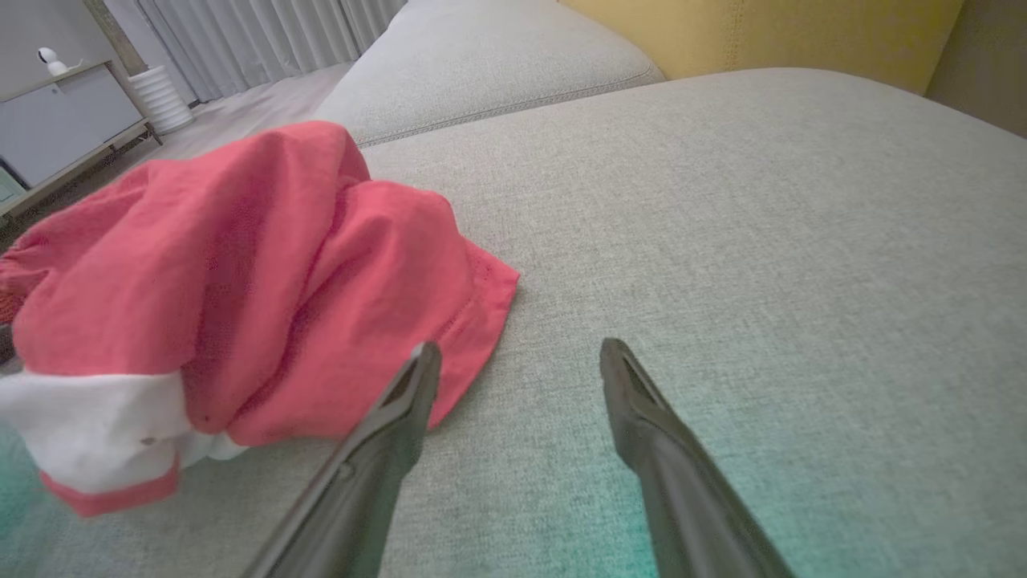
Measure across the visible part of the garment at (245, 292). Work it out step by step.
Actual size ≈ 9.7 cm
Endpoints: (209, 152), (284, 438)
Size in pixels = √((284 - 209)² + (438 - 152)²) = 296 px
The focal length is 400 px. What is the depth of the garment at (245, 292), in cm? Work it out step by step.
Depth = focal length × actual size / size in pixels = 400 × 9.7 / 296 = 13.1 cm
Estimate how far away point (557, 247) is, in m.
0.19
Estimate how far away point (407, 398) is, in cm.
8.7
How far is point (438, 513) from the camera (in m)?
0.12
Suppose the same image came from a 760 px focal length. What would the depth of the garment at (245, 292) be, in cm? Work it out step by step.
Depth = focal length × actual size / size in pixels = 760 × 9.7 / 296 = 24.9 cm
